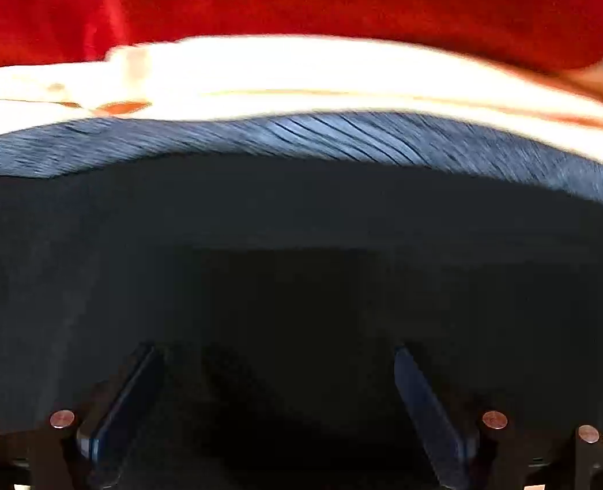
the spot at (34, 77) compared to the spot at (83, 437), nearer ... spot at (83, 437)
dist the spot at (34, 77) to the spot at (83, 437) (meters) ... 0.260
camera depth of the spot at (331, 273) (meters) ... 0.163
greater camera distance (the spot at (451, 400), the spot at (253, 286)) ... spot at (253, 286)
